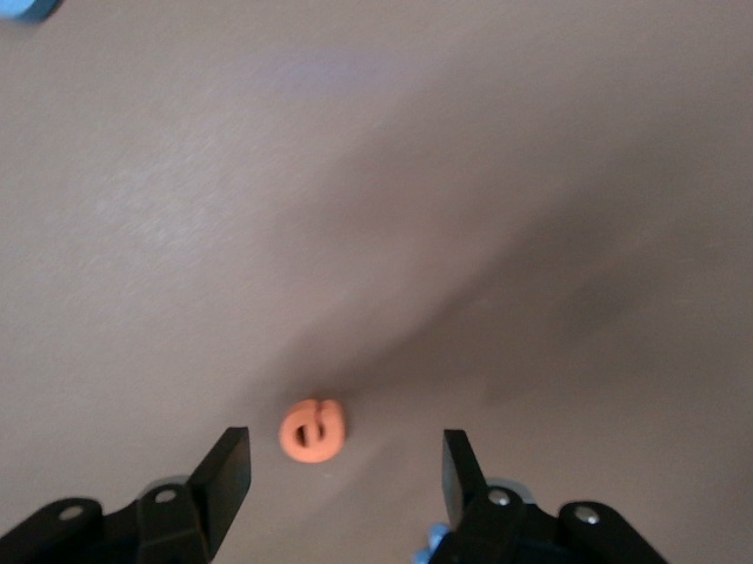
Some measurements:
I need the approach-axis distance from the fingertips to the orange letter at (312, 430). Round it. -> 0.02 m
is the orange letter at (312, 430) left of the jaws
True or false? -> true
